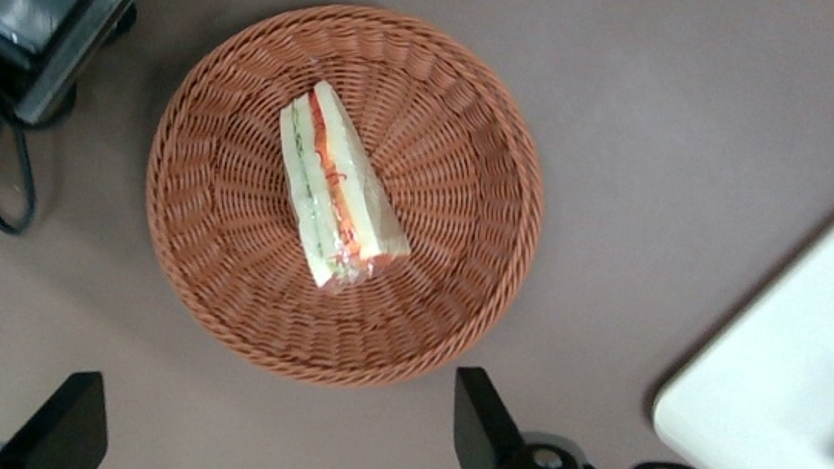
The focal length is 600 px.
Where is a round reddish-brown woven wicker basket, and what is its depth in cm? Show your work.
Position in the image: (466, 110)
Edges: (147, 195), (541, 195)
Size in the image = 541 - 147 = 394 px
Real size ~ 29.3 cm
Distance from the camera = focal length * real size / size in the image = 600 * 29.3 / 394 = 44.6 cm
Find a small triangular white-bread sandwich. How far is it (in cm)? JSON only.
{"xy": [333, 190], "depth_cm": 39.7}
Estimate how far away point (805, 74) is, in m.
0.459
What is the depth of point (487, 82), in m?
0.422
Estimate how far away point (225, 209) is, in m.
0.494
